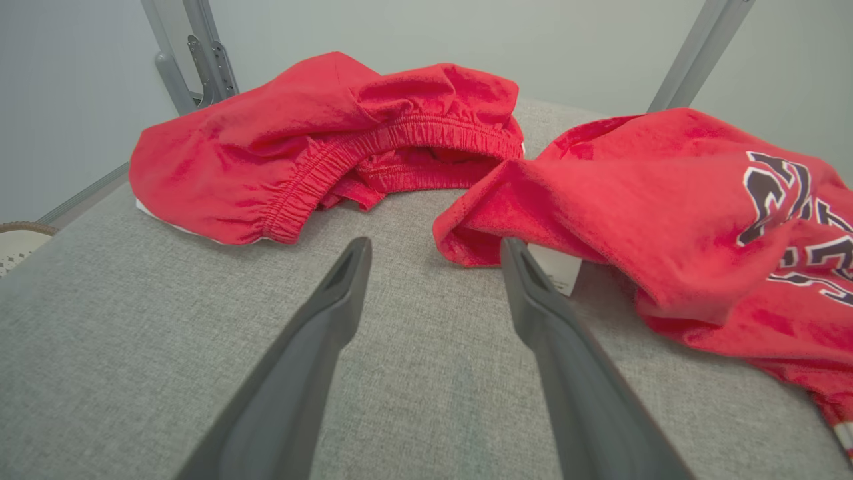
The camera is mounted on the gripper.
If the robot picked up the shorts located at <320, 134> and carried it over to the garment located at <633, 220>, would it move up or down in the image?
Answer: Down
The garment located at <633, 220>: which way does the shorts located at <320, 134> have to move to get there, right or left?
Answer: Right
